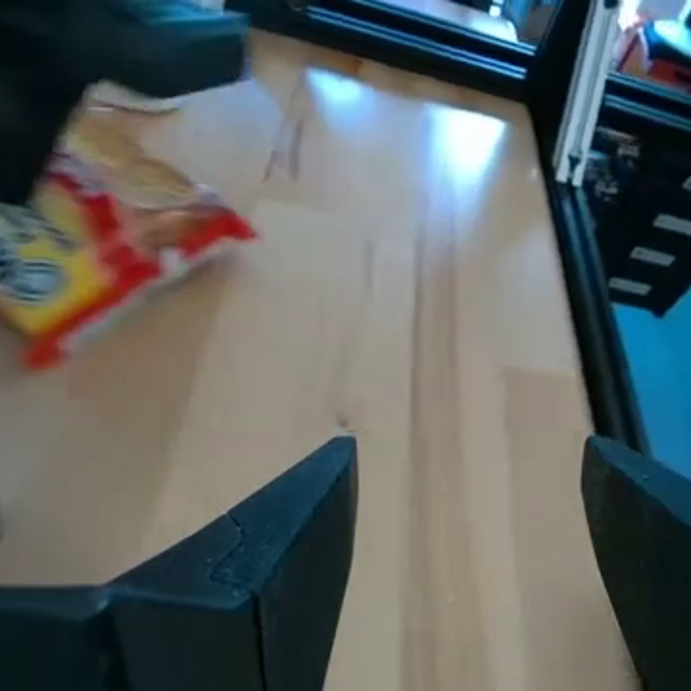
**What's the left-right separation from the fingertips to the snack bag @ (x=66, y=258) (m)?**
left 0.160 meters

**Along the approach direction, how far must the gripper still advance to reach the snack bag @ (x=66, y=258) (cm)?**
16.8 centimeters

